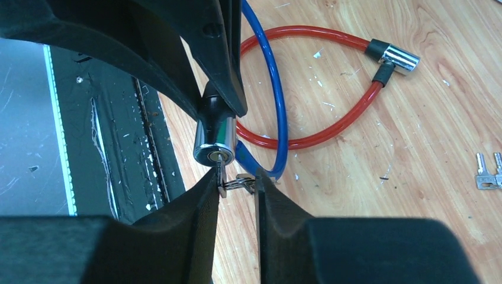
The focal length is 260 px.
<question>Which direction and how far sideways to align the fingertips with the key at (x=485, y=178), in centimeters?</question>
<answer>right: 26.9 centimeters</answer>
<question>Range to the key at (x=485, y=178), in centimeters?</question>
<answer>28.0 centimeters</answer>
